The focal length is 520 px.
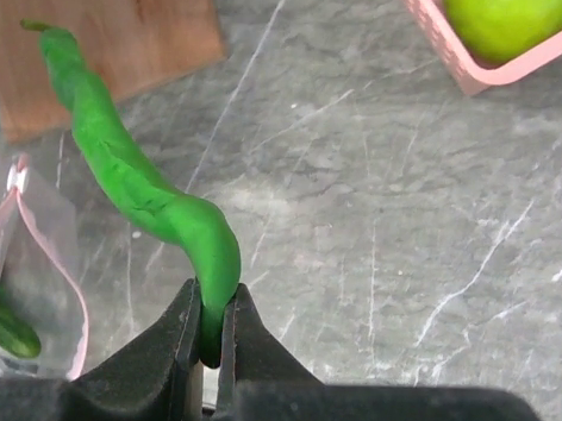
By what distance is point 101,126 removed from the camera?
20.5cm

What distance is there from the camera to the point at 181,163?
43.3 cm

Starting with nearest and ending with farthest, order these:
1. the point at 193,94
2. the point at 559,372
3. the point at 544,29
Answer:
1. the point at 544,29
2. the point at 559,372
3. the point at 193,94

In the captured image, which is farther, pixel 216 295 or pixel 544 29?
pixel 544 29

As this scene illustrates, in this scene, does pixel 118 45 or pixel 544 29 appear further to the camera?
pixel 118 45

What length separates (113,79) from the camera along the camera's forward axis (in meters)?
0.435

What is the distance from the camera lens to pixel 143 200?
167mm

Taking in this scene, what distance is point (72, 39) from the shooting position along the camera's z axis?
0.263 meters

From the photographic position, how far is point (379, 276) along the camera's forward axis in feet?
1.305

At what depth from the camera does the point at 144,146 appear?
17.33 inches

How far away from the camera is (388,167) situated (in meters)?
0.397

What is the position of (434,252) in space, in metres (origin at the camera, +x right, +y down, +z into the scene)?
(0.111, 0.031, 0.390)

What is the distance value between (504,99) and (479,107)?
1.7 cm

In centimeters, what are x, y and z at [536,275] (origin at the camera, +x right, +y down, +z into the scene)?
(17.8, 4.6, 37.5)

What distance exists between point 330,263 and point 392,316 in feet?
0.200

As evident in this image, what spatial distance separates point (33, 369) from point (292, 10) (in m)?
0.394

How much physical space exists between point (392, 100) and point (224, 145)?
136mm

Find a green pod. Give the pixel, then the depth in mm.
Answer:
[122, 162], 185 mm
